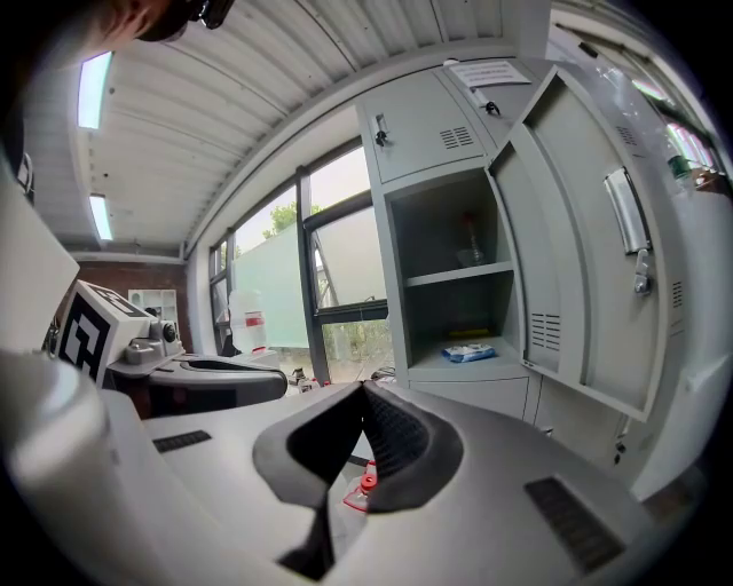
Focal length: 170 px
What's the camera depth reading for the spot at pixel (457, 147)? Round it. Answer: about 12 inches
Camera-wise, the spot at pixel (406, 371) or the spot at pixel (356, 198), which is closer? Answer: the spot at pixel (406, 371)
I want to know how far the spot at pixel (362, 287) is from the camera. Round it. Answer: about 53 inches
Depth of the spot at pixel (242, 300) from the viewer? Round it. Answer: about 42 inches
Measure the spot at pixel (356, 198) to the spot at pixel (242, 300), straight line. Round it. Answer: about 44 inches
